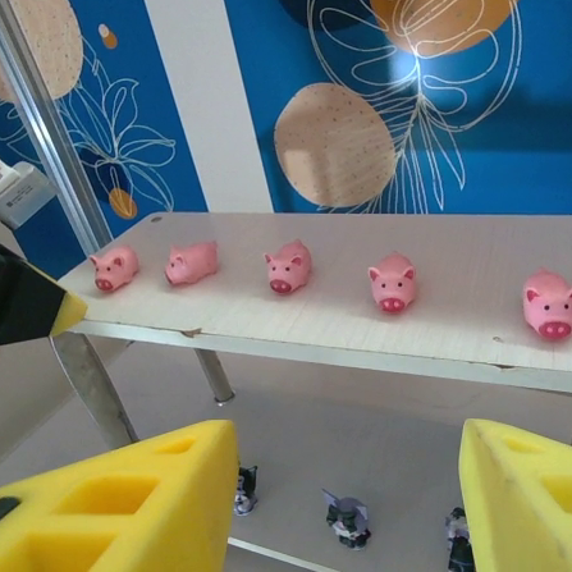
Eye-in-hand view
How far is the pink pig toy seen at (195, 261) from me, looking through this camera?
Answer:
It's roughly 42.5 cm from the lens.
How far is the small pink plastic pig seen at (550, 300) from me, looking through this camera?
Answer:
It's roughly 29.8 cm from the lens.
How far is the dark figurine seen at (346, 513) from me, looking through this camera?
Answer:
It's roughly 47.5 cm from the lens.
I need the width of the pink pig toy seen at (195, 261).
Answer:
It measures about 4.1 cm.
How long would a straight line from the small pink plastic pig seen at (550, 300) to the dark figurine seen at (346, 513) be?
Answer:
It's about 30.4 cm.
